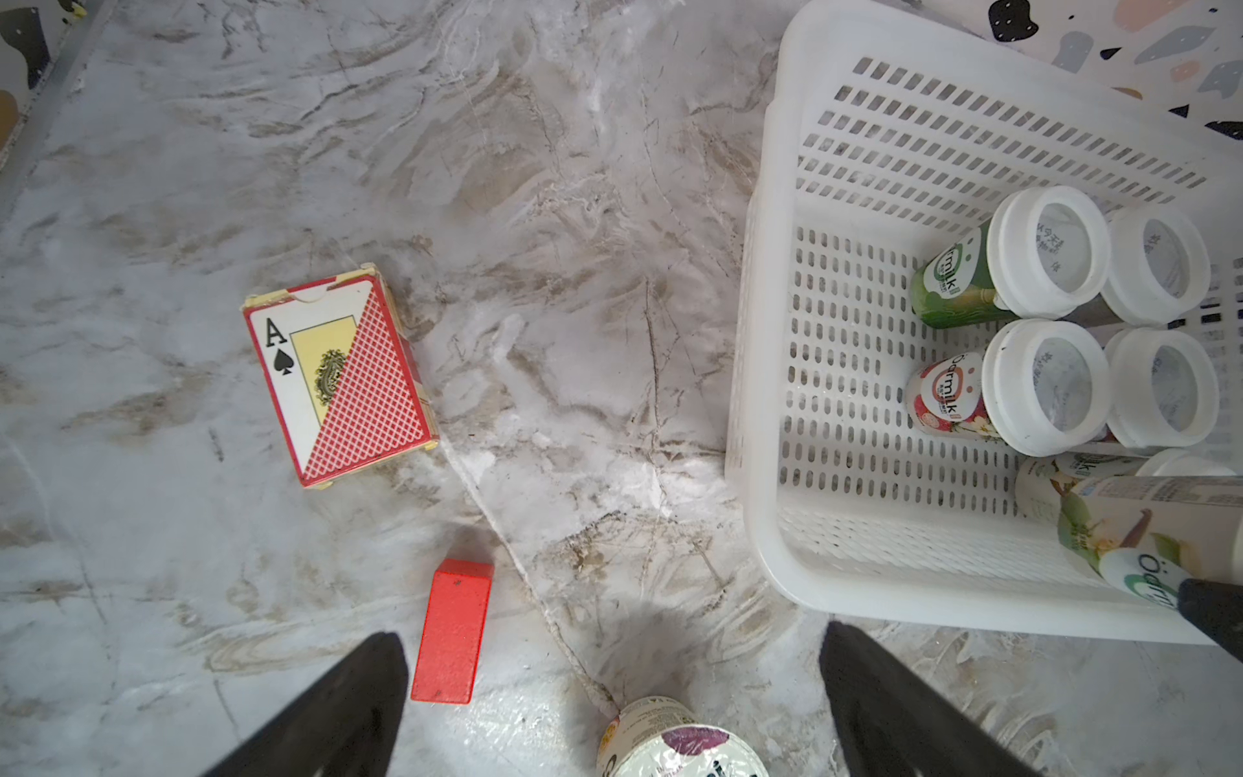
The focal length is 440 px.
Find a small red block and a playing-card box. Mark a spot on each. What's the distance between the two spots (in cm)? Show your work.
Small red block: at (455, 619), depth ≈ 21.2 cm
Playing-card box: at (330, 344), depth ≈ 22.1 cm
Offset in the image plane ≈ 14.3 cm
Depth offset = 22.1 - 21.2 = 0.9 cm
Distance = √(offset in the image plane² + depth offset²) = √(14.3² + 0.9²) = 14.3 cm
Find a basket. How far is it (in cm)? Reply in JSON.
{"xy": [913, 120], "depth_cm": 23.7}
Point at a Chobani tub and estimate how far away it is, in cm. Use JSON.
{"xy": [653, 743], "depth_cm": 19.9}
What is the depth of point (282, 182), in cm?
24.3
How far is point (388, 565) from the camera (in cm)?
23.4
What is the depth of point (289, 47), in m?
0.25
